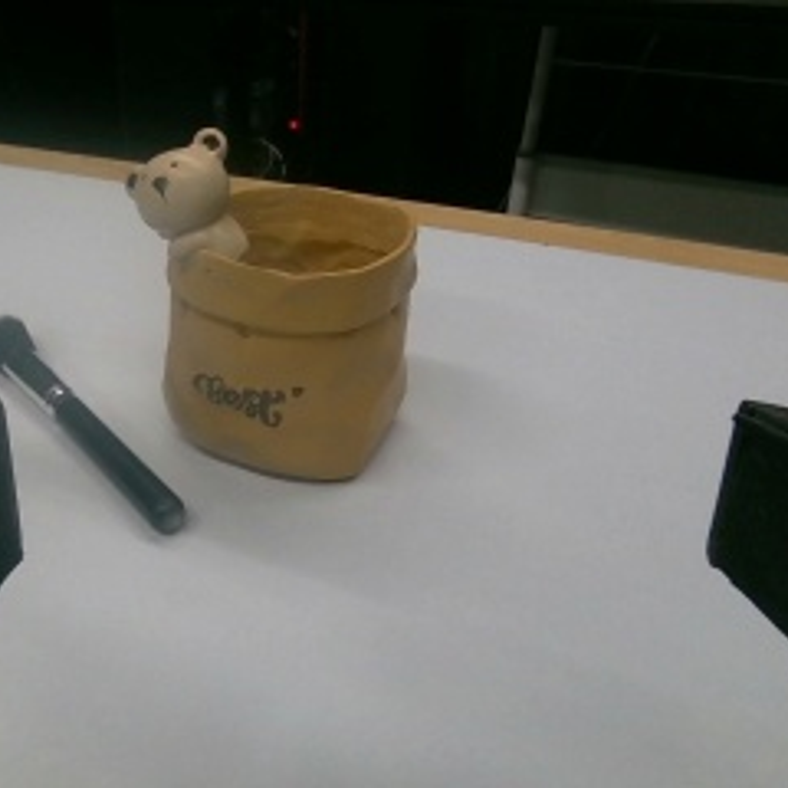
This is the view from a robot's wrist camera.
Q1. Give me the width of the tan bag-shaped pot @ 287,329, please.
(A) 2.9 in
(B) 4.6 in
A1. A

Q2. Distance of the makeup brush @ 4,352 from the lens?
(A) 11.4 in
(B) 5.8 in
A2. A

